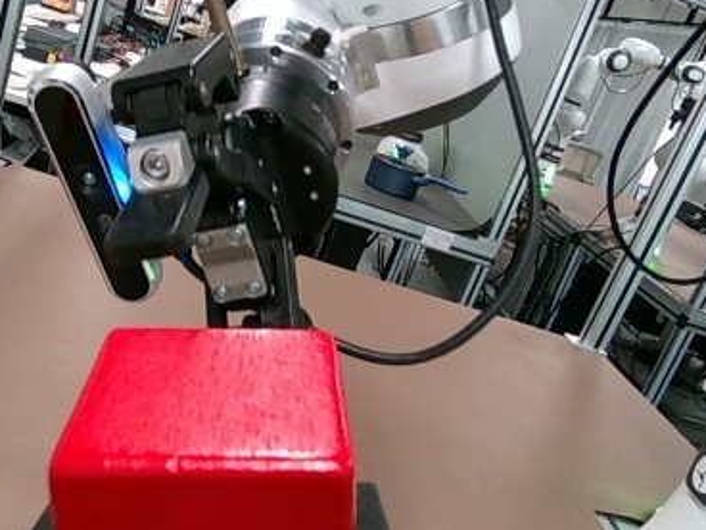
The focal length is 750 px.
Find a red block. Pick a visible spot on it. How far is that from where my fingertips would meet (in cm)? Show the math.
Where the fingertips would meet: pixel (216, 522), depth: about 16.4 cm
Red block: pixel (204, 467), depth: about 11.3 cm
Forward = object depth - fingertip depth = 11.3 - 16.4 = -5.1 cm
Right of the fingertips: about 0.1 cm
Down from the fingertips: about -2.8 cm
Total distance = sqrt(forward^2 + right^2 + down^2) = sqrt((-5.1)^2 + 0.1^2 + (-2.8)^2) = 5.8 cm
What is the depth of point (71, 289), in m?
0.96
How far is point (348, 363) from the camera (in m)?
1.01
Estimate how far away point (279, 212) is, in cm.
37.1
